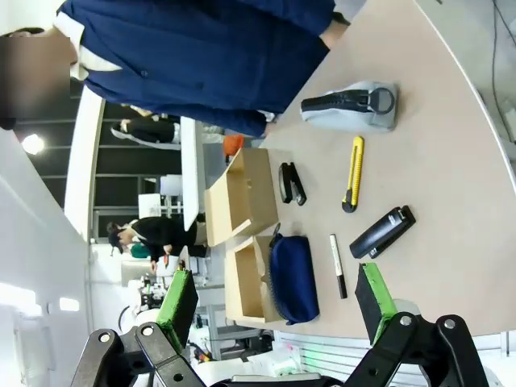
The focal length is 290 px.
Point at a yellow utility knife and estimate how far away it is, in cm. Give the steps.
Location: (350, 201)
Endpoints: (348, 212), (358, 136)
Size in the image = √((358 − 348)² + (212 − 136)²) = 77 px
Physical size ≈ 14.7 cm
Distance from the camera = focal length × physical size / size in the image = 290 × 14.7 / 77 = 55.4 cm
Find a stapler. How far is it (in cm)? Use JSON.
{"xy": [380, 235], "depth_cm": 43.0}
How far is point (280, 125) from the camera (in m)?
0.834
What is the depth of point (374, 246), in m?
0.448
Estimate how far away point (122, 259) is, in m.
5.806
